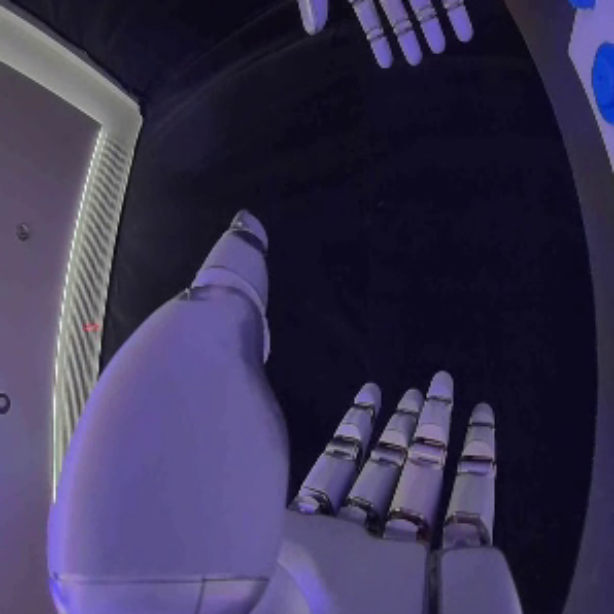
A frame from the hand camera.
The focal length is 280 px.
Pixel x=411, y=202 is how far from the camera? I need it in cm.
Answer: Its depth is about 56.7 centimetres.
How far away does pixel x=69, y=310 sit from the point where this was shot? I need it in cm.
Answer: About 102.4 centimetres.
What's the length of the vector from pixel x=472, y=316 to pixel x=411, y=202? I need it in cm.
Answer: roughly 22.7 centimetres
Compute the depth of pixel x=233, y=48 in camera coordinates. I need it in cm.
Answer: About 100.7 centimetres from the camera.
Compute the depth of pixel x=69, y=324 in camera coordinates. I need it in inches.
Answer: The camera is 40.1 inches from pixel x=69, y=324.
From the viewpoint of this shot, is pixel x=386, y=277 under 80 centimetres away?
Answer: yes
